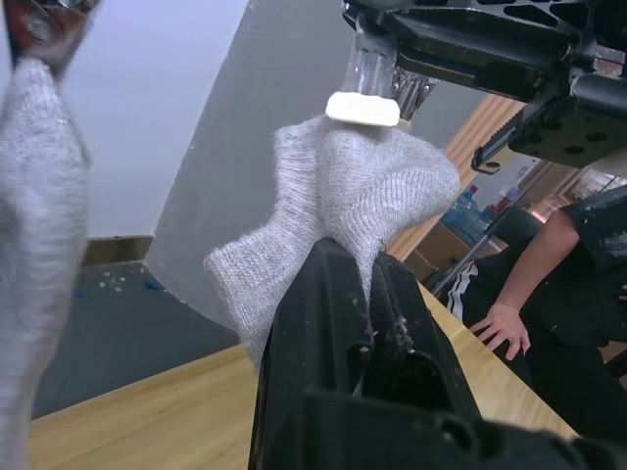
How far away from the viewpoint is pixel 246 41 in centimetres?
86.7

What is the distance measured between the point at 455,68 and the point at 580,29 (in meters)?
0.034

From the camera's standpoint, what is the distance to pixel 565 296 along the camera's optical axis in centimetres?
87.4

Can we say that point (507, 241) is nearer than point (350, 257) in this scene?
No

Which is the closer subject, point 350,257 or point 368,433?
point 368,433

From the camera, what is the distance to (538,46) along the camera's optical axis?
0.112m

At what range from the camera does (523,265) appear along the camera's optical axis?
2.886ft

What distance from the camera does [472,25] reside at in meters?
0.113

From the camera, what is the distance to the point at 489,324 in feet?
2.859

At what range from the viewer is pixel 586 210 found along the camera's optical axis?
0.840 meters

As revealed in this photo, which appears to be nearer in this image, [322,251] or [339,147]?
[322,251]

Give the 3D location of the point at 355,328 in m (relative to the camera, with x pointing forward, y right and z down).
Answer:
(0.063, 0.007, 0.015)

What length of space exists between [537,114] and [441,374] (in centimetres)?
9.9

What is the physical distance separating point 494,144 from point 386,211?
90 mm

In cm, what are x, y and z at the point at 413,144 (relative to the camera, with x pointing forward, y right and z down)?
(12.0, 3.1, -2.8)

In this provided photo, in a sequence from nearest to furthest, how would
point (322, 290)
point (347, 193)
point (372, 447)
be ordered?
point (372, 447)
point (322, 290)
point (347, 193)

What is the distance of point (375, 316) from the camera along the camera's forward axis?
7.3 cm

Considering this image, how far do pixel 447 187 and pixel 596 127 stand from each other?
0.156ft

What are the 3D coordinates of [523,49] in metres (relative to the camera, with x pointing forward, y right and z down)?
(0.113, 0.062, -0.055)

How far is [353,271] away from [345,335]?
0.052 ft

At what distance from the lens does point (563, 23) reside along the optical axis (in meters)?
0.108

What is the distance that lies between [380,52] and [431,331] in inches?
3.60

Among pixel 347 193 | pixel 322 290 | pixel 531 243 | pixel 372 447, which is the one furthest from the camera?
pixel 531 243
